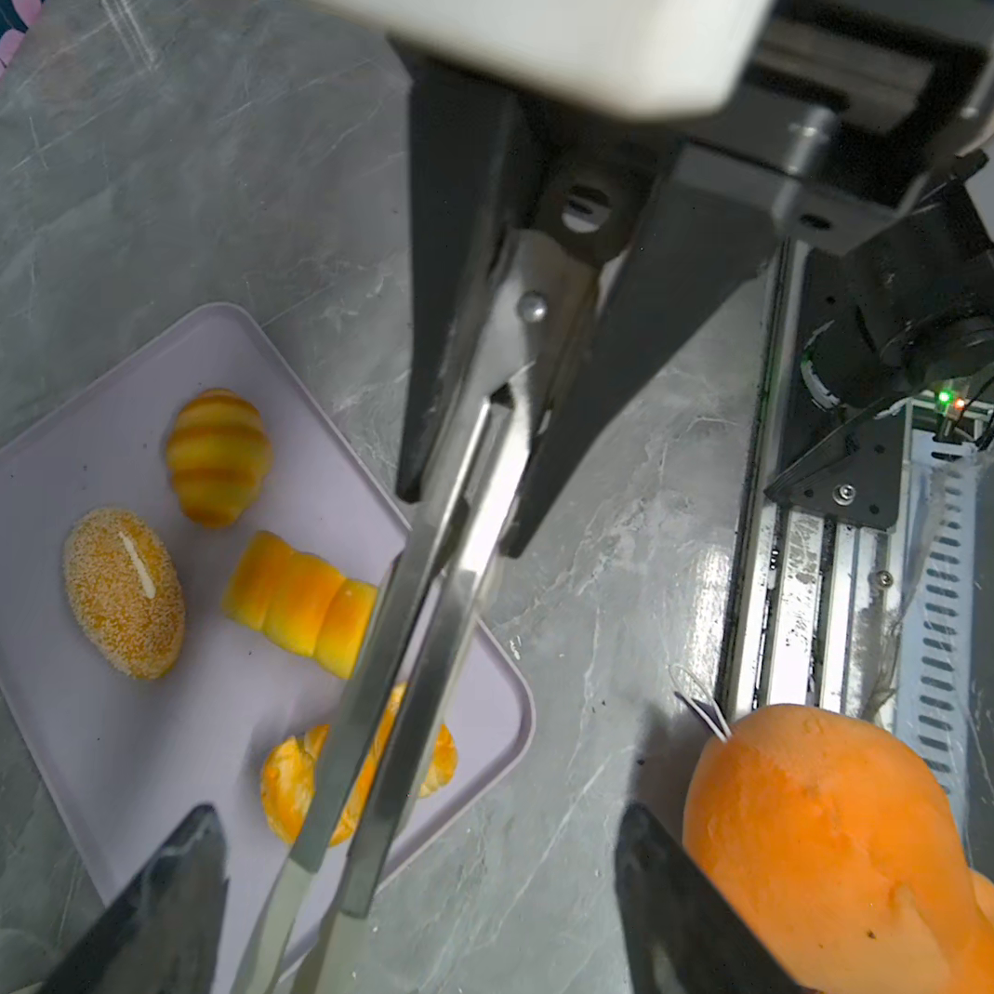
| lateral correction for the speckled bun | left |
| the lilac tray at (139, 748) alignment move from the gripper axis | 17.6 cm left, 22.9 cm down |
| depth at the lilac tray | 39.6 cm |
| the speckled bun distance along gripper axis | 25.7 cm |
